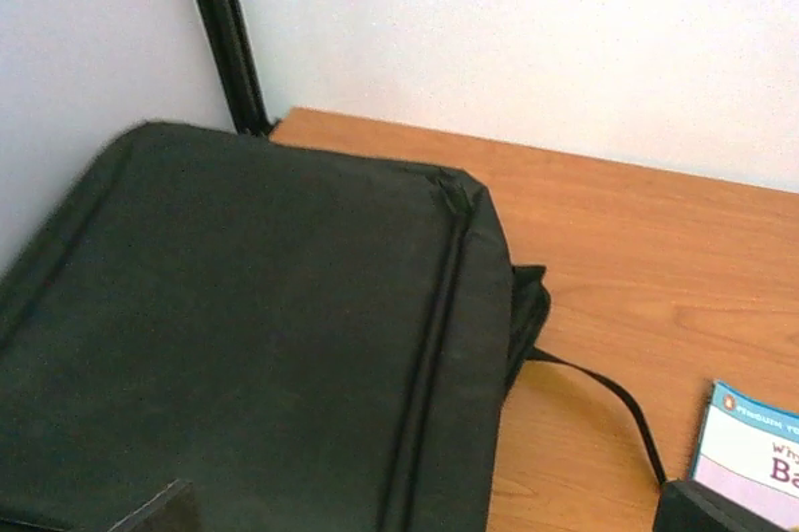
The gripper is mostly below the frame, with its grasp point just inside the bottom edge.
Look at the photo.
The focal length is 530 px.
<question>gripper pushed 400 mm where it points... still short of the book?</question>
<answer>No</answer>
<question>How far left or right should I steer the arm to line up with the book? Measure in millimetres.</question>
<answer>Right: 235 mm</answer>
